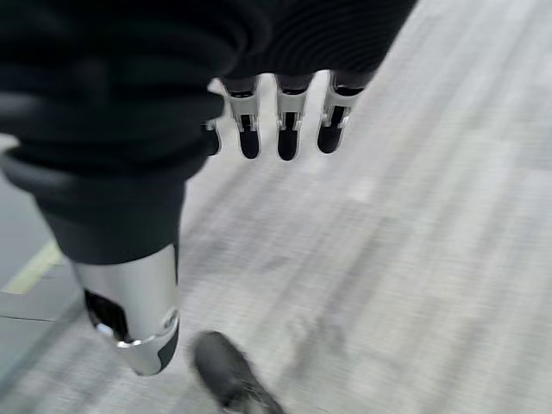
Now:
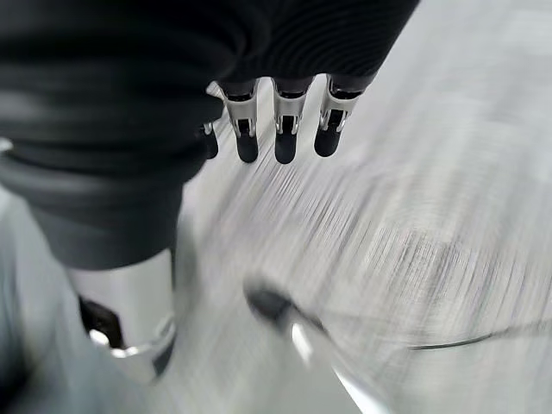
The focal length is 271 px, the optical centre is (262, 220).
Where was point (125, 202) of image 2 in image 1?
on the gripper
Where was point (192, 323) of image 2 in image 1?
hidden
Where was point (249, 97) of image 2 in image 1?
on the gripper
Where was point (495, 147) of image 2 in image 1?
out of view
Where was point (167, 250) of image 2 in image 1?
on the gripper
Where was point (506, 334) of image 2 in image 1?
out of view
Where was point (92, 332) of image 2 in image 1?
on the gripper
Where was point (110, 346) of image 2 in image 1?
on the gripper
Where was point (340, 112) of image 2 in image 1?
on the gripper
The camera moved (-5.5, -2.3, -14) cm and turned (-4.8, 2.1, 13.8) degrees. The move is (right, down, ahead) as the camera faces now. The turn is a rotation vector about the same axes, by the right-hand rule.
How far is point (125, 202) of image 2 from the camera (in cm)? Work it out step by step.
Same point in image 1: it moves with the camera, so can't triangulate
Estimated depth ≈ 5.0 cm
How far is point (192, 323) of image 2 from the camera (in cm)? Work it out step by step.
Same point in image 1: hidden, so can't triangulate
Estimated depth ≈ 56.7 cm
